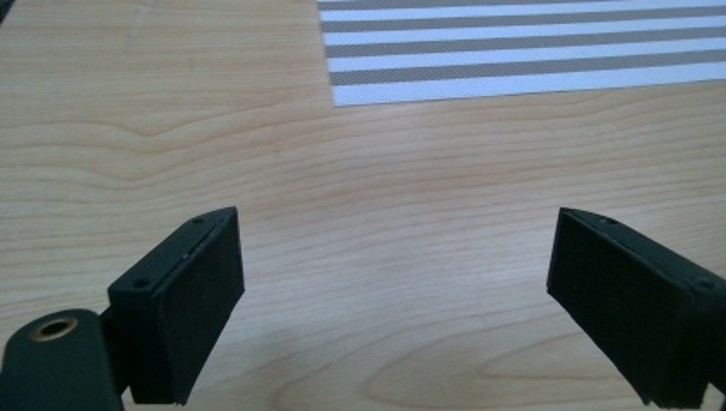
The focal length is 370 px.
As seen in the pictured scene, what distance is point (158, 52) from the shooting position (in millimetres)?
199

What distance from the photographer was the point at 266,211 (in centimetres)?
15.1

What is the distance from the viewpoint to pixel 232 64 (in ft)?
0.65

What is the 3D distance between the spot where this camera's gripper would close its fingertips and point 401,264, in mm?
33

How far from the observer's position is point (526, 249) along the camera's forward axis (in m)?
0.15

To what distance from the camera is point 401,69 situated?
201mm

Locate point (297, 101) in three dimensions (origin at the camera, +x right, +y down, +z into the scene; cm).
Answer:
(-3.3, -5.2, 18.4)

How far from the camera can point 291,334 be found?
0.13 m

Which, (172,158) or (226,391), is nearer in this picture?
(226,391)

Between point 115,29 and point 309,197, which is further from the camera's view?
point 115,29

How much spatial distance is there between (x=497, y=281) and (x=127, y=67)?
207 millimetres

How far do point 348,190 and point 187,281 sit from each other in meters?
0.10

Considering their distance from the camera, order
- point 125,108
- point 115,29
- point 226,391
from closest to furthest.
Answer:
point 226,391, point 125,108, point 115,29

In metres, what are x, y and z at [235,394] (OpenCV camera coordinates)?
(-0.040, 0.059, 0.116)

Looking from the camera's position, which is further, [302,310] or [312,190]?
[312,190]

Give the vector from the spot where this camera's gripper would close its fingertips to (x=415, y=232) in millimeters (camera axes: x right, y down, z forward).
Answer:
(11, 3, 36)

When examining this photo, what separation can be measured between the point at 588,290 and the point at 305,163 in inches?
4.67

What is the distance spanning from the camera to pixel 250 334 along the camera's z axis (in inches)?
4.95

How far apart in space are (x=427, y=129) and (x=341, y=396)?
4.77 inches

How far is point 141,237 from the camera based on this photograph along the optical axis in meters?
0.14

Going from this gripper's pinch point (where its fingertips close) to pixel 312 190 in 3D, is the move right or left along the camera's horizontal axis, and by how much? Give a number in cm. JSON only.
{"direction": "left", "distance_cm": 3.1}

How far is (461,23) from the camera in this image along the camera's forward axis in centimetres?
22.7

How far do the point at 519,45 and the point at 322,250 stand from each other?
172mm

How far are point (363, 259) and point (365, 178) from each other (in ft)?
0.12

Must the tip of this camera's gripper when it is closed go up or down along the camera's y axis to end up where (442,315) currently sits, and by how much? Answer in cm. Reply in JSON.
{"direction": "down", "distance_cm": 3.2}

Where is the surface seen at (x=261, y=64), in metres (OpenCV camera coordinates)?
(-0.055, -0.076, 0.198)

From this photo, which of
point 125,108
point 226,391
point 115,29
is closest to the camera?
point 226,391
